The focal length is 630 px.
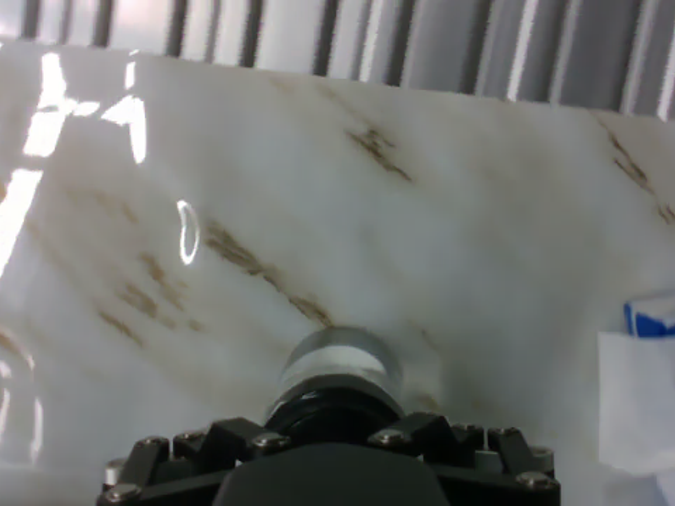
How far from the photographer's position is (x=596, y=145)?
345 millimetres

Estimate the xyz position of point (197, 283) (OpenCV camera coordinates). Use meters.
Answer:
(-0.079, 0.017, 0.358)

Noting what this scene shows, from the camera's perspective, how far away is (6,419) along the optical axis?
0.370 m

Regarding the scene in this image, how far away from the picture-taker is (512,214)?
1.145 ft

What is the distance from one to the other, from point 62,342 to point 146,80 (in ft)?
0.508

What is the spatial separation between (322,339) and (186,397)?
9.2 cm

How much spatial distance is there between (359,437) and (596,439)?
0.621ft

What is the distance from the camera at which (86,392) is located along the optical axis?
0.366 metres

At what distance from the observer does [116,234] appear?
356 millimetres

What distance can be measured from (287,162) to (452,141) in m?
0.091

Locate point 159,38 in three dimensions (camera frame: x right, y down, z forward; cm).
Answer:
(-9.7, -11.7, 34.6)

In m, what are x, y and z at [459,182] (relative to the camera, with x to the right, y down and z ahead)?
(0.067, -0.039, 0.348)

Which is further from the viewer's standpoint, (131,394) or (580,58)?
(131,394)

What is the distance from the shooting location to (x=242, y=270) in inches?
14.04

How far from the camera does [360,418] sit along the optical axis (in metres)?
0.240

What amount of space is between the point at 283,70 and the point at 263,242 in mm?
94

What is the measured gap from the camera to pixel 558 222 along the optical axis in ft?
1.144

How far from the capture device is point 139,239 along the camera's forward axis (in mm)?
356

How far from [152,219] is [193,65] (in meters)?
0.088
